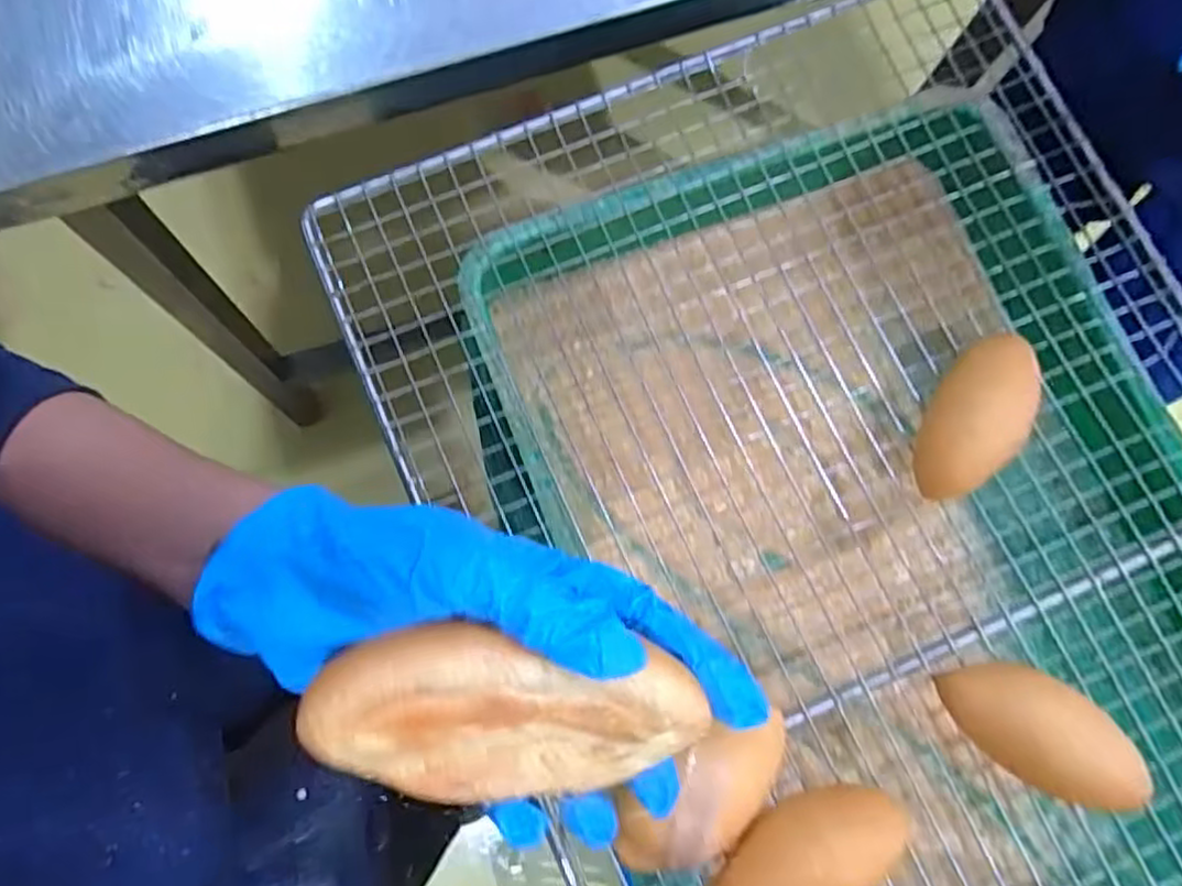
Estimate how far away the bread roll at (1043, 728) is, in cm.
44.8
